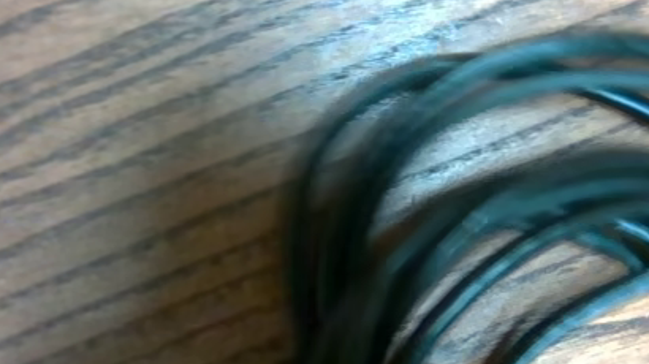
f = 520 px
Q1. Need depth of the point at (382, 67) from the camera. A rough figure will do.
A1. about 10 centimeters

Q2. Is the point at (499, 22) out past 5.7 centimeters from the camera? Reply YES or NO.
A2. YES

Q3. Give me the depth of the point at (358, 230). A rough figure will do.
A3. about 10 centimeters

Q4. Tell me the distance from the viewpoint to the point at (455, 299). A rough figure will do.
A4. about 10 centimeters

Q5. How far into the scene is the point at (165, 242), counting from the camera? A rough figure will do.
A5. about 10 centimeters

